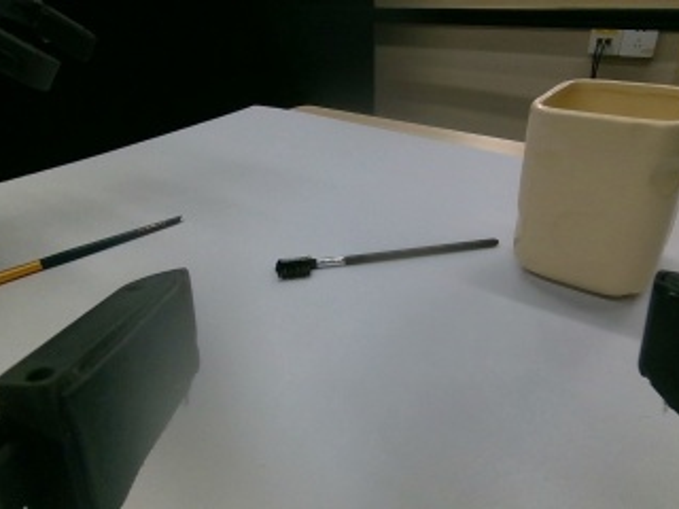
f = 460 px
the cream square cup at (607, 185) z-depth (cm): 23
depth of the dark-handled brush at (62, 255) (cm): 37
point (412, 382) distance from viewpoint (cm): 23
